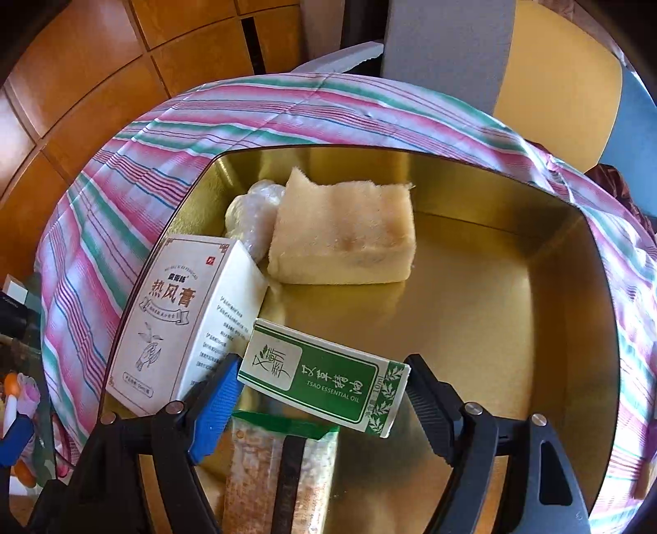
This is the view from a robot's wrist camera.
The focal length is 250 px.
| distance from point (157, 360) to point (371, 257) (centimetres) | 11.2 |
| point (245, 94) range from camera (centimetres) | 31.2 |
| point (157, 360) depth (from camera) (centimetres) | 9.1 |
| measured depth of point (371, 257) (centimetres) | 12.1 |
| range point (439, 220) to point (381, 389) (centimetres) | 13.4 |
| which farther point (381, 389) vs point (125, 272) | point (125, 272) |
